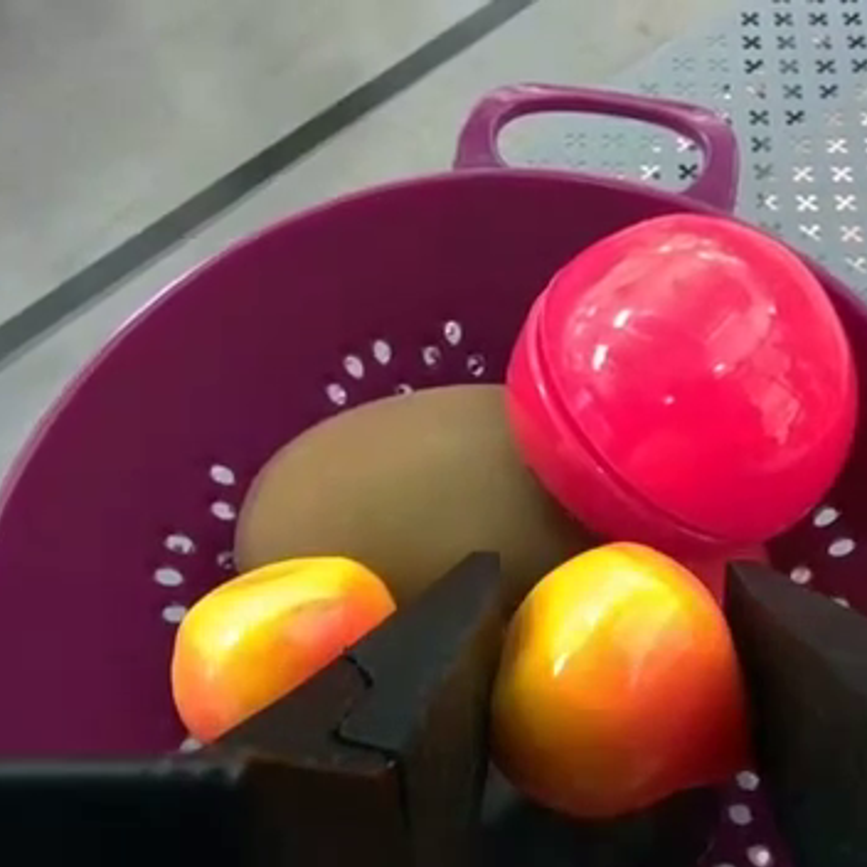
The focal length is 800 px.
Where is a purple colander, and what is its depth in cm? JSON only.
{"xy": [92, 567], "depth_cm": 13.4}
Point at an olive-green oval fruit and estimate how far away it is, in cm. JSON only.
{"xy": [392, 493], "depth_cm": 13.1}
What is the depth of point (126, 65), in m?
1.812
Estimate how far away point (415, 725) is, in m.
0.063
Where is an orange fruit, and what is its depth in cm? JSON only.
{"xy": [279, 646], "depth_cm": 10.4}
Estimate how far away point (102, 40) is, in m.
1.853
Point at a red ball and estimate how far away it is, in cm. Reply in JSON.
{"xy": [683, 370], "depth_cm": 11.0}
